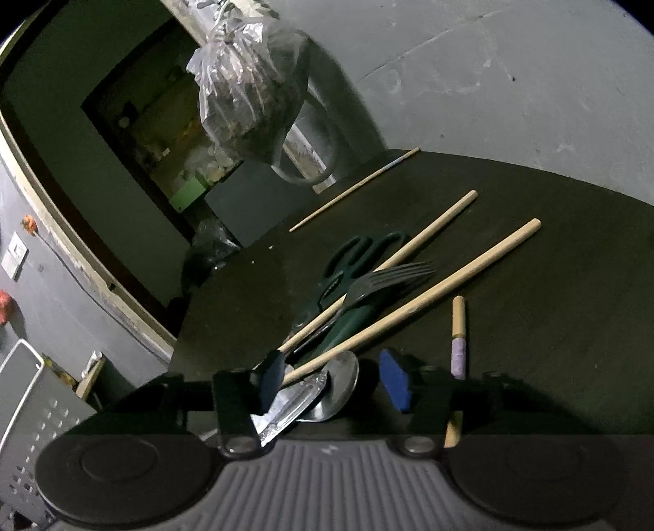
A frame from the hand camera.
Please estimate how far the spot at <98, 132> lies from the spot at <419, 170>.
(A) 21 inches
(B) 43 inches
(C) 88 inches
(D) 10 inches
(C) 88 inches
How far is the spot at <301, 122> from where the picture was taken?
(A) 27 inches
(B) 50 inches
(A) 27 inches
I want to know how far the spot at <171, 57> is from the camera.
(A) 96 inches
(B) 286 inches
(C) 55 inches
(D) 166 inches
(C) 55 inches
So how far away from us is the spot at <419, 170> in this picture?
(A) 9 inches
(B) 15 inches
(B) 15 inches
Looking at this photo, what's the depth of the spot at <484, 248>?
(A) 16 inches
(B) 32 inches
(C) 4 inches
(D) 8 inches
(D) 8 inches
The spot at <267, 40> and the spot at <98, 132>: which of them is farther from the lens?
(A) the spot at <98, 132>
(B) the spot at <267, 40>
(A) the spot at <98, 132>
Checking: how far is the spot at <171, 57> from the spot at <484, 248>?
(A) 20 inches
(B) 190 inches
(C) 42 inches
(D) 90 inches
(D) 90 inches
How far is the spot at <301, 122> located from the spot at <267, 40>?
(A) 13 inches
(B) 20 inches
(A) 13 inches
